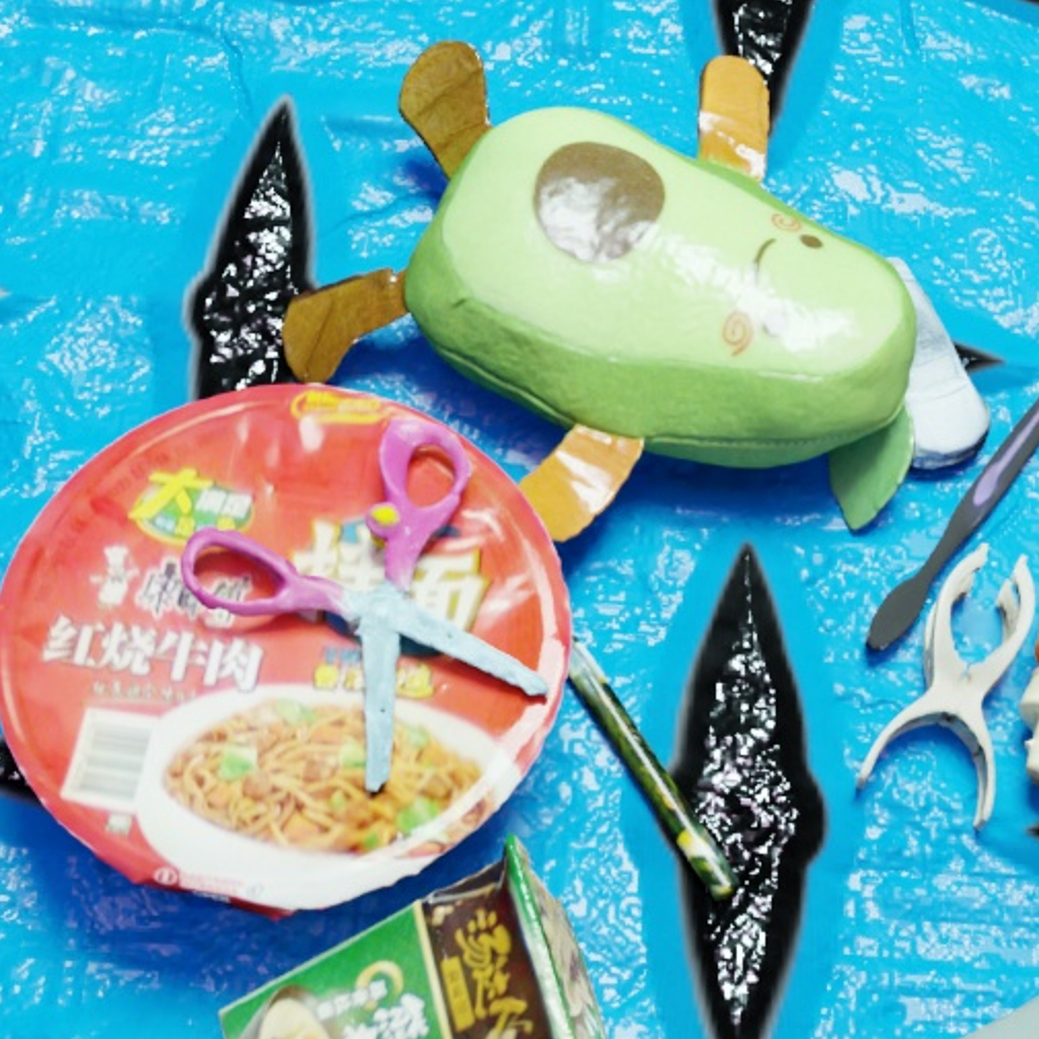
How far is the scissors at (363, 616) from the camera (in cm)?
62.3
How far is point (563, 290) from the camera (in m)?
0.667
